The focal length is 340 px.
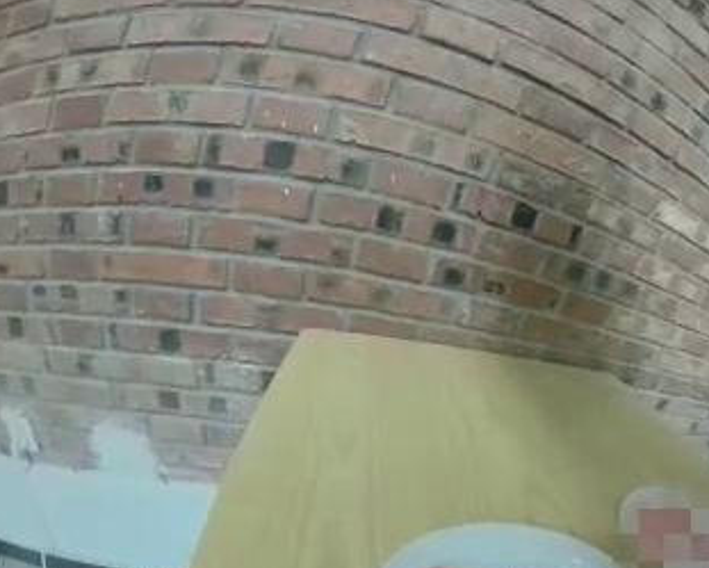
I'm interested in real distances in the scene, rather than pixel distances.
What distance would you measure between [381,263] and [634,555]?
0.51 meters

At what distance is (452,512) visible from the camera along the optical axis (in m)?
0.21

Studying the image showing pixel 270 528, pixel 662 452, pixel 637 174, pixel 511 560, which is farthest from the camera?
pixel 637 174

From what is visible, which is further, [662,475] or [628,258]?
[628,258]

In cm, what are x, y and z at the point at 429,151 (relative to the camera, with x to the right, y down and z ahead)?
(10.0, -20.1, 53.1)

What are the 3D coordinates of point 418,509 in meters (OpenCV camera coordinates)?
(0.037, 0.165, 0.220)

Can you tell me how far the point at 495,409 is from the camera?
379 mm

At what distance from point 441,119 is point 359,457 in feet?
1.56

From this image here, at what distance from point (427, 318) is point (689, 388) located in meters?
0.73

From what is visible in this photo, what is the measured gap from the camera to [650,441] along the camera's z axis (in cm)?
31.2

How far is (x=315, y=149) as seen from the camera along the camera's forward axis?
54.4cm

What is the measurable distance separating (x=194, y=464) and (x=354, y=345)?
1.470 ft

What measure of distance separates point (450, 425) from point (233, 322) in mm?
410

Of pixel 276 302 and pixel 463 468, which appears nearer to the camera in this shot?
pixel 463 468

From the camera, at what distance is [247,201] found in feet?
1.86

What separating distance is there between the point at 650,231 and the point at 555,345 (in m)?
0.30

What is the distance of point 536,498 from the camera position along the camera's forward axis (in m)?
0.22

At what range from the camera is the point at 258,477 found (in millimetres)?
255

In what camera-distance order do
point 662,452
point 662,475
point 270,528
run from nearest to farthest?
1. point 270,528
2. point 662,475
3. point 662,452

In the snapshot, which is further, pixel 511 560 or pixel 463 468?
pixel 463 468

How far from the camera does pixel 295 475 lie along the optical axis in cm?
25.9

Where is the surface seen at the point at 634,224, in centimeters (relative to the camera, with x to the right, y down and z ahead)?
(48.8, -15.0, 51.6)

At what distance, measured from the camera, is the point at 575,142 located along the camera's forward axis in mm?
502
